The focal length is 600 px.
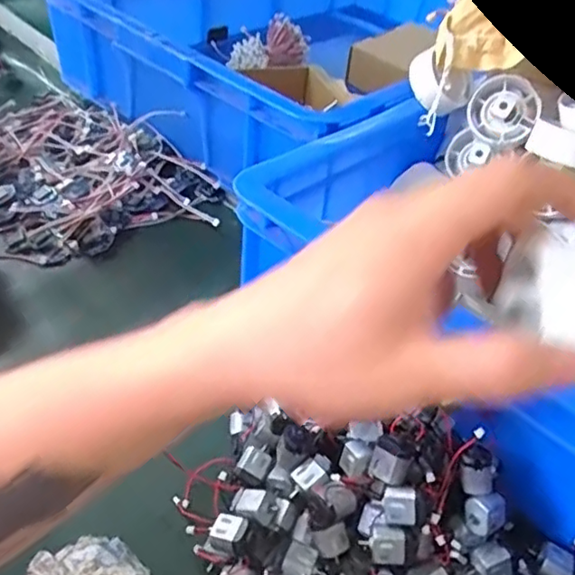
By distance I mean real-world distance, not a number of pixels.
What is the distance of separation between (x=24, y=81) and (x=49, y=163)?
8.09 inches

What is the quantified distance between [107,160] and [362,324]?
1.513ft

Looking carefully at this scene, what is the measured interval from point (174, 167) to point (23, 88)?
0.255 metres

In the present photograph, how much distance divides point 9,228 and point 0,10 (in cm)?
44.0

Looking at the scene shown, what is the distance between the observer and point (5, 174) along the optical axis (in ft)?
1.937

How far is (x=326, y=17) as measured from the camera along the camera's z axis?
0.986m

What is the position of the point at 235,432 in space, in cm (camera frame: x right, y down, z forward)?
(-3.5, 9.7, 40.0)

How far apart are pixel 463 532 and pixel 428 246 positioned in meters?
0.196

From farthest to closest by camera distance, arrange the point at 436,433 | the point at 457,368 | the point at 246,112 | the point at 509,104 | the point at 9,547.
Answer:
1. the point at 246,112
2. the point at 509,104
3. the point at 436,433
4. the point at 9,547
5. the point at 457,368

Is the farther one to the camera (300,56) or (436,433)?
(300,56)

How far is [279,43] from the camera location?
0.752m

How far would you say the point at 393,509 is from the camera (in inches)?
12.15

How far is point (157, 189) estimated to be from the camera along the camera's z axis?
586mm

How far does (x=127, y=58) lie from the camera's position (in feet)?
2.008

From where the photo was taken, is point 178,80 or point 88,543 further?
point 178,80

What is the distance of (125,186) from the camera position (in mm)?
569

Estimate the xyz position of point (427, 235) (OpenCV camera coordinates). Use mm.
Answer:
(48, -18, 205)

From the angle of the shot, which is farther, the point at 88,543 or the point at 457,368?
the point at 88,543

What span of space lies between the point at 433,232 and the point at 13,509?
7.44 inches

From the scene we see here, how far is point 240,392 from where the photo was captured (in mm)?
214

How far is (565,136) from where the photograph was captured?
44.9 centimetres

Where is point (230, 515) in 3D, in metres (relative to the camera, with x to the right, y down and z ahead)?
(-0.032, 0.128, 0.336)

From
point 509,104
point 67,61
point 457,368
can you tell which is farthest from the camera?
point 67,61
